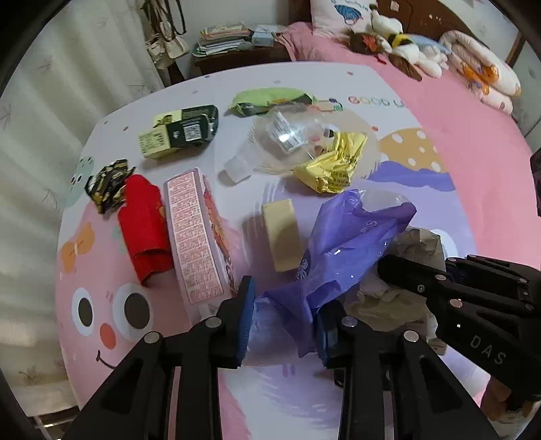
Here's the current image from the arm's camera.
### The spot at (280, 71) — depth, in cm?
It's roughly 33.2 centimeters from the lens.

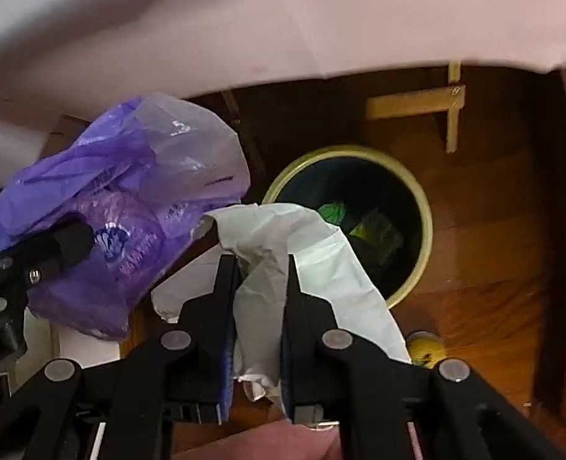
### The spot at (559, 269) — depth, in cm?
It's roughly 61.7 centimeters from the lens.

